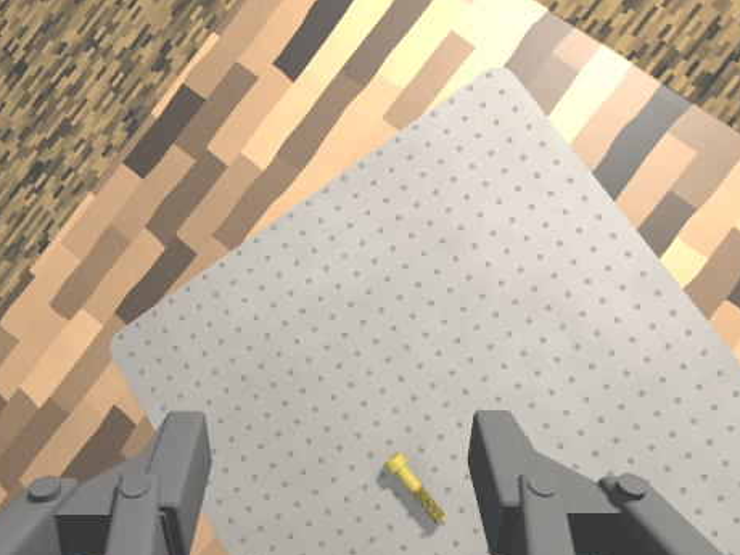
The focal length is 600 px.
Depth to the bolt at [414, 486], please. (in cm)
32.9 cm
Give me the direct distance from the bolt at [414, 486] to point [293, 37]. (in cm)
27.7 cm
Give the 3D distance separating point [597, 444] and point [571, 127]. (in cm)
17.8 cm
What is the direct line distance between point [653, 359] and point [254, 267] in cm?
23.1 cm
